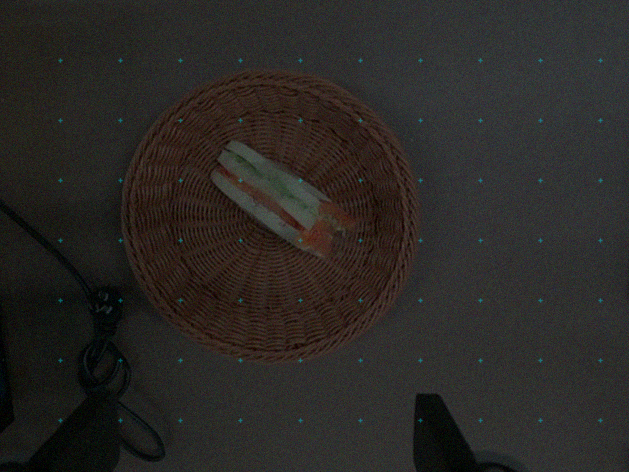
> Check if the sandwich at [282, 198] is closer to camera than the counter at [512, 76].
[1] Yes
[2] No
[1] Yes
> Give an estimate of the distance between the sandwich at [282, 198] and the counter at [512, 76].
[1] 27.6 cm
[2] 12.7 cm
[1] 27.6 cm
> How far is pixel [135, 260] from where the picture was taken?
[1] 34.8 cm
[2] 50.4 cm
[2] 50.4 cm
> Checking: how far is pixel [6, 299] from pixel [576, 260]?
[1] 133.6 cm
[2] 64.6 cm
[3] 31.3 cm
[2] 64.6 cm
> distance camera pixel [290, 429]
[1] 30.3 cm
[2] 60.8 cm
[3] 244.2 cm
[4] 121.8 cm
[2] 60.8 cm
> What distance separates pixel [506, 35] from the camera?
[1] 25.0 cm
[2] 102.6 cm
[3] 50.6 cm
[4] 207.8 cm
[3] 50.6 cm
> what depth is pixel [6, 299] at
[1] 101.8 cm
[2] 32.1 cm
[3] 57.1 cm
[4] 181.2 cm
[3] 57.1 cm
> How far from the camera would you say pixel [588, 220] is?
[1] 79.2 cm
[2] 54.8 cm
[2] 54.8 cm
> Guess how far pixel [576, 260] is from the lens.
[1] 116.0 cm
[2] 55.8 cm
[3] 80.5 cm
[2] 55.8 cm
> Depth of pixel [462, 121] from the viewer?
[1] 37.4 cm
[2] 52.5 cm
[2] 52.5 cm
